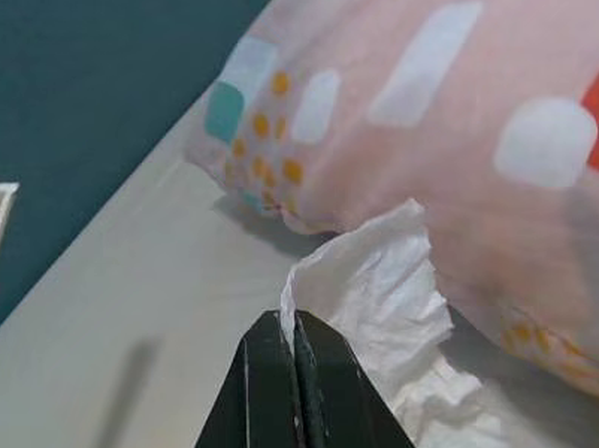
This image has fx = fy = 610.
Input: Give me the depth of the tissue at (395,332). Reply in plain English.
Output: It's about 15.0 centimeters away.
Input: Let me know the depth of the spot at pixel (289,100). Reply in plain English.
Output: Estimated at 28.4 centimeters.
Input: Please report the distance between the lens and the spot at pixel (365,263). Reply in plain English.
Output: Depth: 15.1 centimeters.
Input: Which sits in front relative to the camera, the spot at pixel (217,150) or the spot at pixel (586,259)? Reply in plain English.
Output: I'd say the spot at pixel (586,259).
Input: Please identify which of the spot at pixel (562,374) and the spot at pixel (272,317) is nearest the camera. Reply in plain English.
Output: The spot at pixel (272,317).
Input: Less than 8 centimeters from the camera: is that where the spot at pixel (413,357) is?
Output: no
